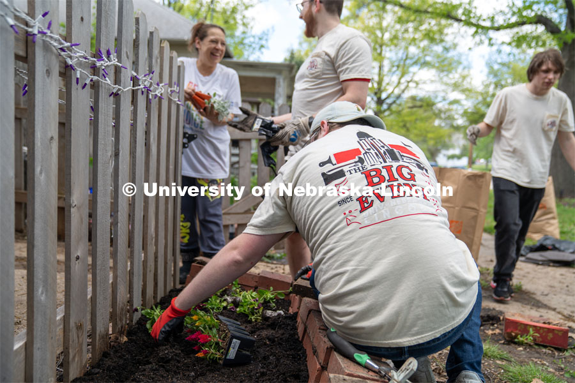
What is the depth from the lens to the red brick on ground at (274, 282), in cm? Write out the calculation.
Edges: (258, 278), (291, 284)
Actual size across the line of sight: about 22.7 cm
Size in the image = sqrt((291 - 258)^2 + (284 - 278)^2) = 34 px
Focal length: about 440 px
Distance from the camera = focal length * actual size / size in the image = 440 * 22.7 / 34 = 293.8 cm
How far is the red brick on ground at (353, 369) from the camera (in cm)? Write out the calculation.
Edges: (331, 353), (387, 382)
Actual size across the line of sight: about 23.3 cm
Size in the image = sqrt((387 - 331)^2 + (382 - 353)^2) = 63 px
Distance from the camera = focal length * actual size / size in the image = 440 * 23.3 / 63 = 162.7 cm
